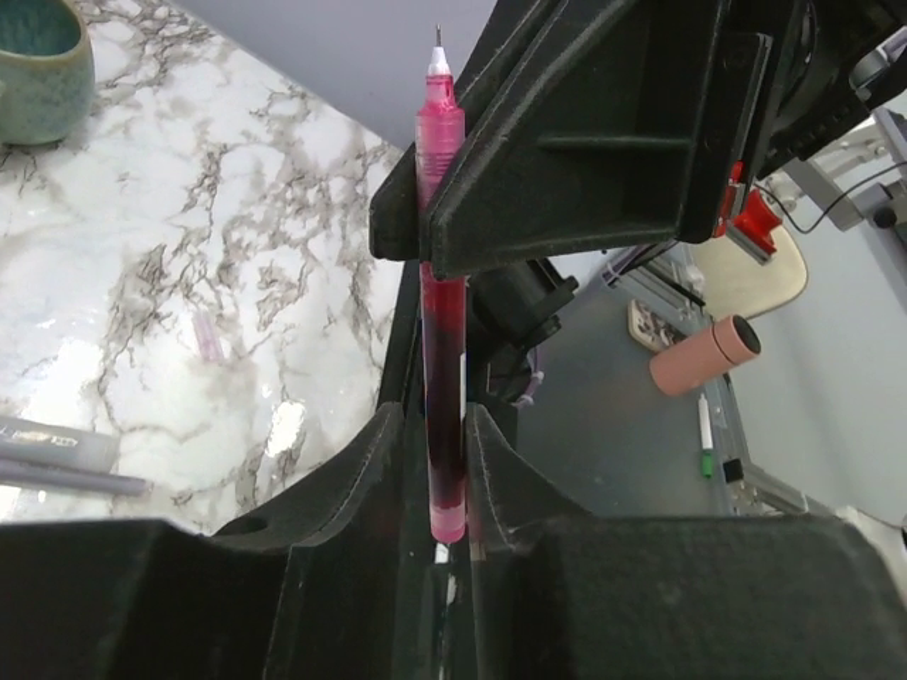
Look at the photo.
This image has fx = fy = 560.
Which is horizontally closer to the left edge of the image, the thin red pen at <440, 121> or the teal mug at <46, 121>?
the teal mug
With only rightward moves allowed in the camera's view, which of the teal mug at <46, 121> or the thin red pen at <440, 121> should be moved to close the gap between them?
the teal mug
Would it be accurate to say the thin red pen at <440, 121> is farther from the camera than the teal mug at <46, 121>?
no
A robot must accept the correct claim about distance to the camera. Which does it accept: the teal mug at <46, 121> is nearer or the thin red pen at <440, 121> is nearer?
the thin red pen is nearer
